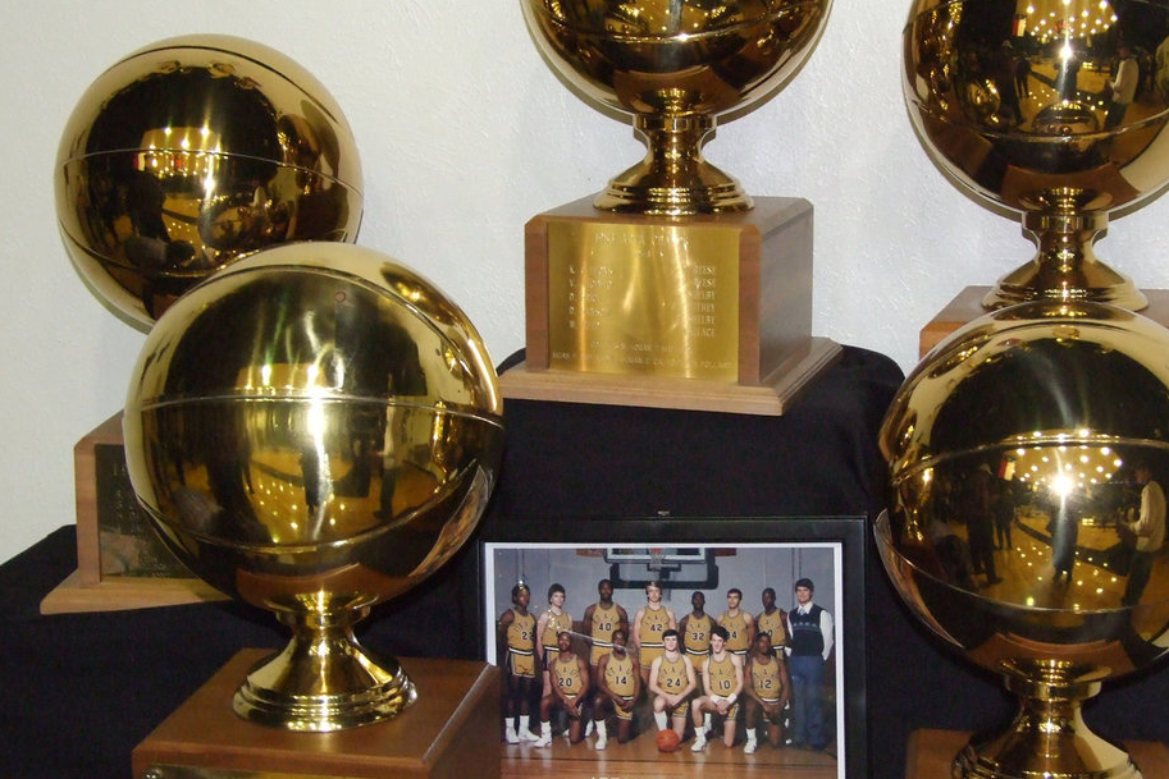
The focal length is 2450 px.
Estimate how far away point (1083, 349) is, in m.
1.470
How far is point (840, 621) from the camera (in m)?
1.731
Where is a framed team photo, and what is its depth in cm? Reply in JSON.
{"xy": [680, 674], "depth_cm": 173.3}
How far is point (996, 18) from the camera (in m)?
1.601
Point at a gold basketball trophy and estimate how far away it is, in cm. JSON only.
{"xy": [318, 531], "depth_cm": 150.6}
